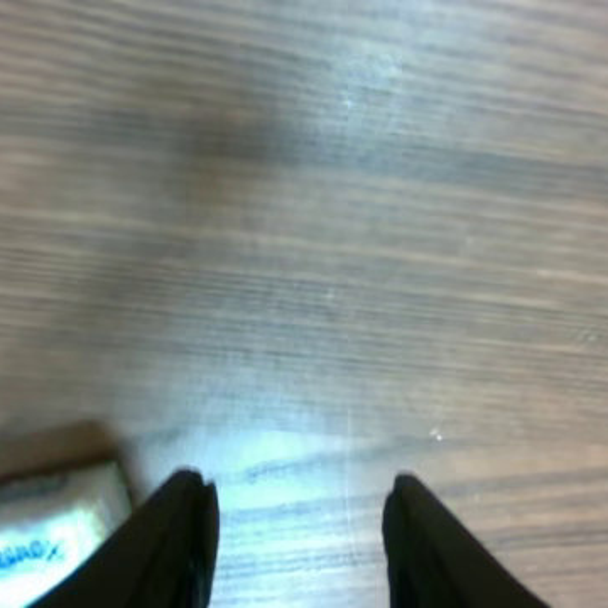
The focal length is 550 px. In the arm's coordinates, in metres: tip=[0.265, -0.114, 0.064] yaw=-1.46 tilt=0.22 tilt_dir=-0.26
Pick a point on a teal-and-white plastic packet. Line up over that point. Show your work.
Teal-and-white plastic packet: pixel (26, 529)
Where the gripper would land: (272, 350)
Error right in the image ~ -0.070 m
Error up in the image ~ -0.044 m
Image right, in the arm's axes = (cos(yaw), sin(yaw)) = (cos(-1.46), sin(-1.46)) = (0.111, -0.994)
Image up, in the arm's axes = (-sin(yaw), cos(yaw)) = (0.994, 0.111)
Move = error right * image right + error up * image up = -0.070 * (0.111, -0.994) + (-0.044) * (0.994, 0.111) = (-0.052, 0.065) m
Target = tip + move = (0.265, -0.114) + (-0.052, 0.065) = (0.213, -0.049) m
Distance to move = sqrt((-0.052)**2 + 0.065**2) = 0.083 m
Already lined up (within 0.02 m)? 0.083 >= 0.02, so no
